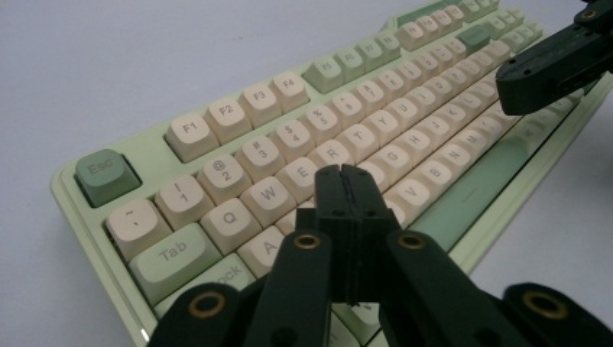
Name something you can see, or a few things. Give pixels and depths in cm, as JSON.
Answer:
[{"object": "keyboard", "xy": [333, 71], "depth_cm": 18.0}]

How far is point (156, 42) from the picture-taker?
0.24m

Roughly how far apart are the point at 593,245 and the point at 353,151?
0.14 meters

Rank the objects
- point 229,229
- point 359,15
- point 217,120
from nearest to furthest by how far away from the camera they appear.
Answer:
1. point 229,229
2. point 217,120
3. point 359,15

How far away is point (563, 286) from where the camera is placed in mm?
155

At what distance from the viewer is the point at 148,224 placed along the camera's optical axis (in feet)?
0.37

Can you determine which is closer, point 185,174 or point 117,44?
point 185,174

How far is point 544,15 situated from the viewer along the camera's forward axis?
0.36 meters

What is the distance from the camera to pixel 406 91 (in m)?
0.19

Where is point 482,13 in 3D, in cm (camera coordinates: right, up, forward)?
(14.9, 13.7, 26.5)

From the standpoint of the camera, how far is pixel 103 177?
12.0 centimetres

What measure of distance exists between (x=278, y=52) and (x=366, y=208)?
0.682 ft

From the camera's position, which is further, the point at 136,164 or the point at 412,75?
the point at 412,75

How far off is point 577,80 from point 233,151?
0.519 feet

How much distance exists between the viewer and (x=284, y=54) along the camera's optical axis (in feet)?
0.83

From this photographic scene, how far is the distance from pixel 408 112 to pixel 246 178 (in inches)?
3.93

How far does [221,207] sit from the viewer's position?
0.410 ft

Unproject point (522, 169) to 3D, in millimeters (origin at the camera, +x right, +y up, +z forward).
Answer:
(117, 2, 169)
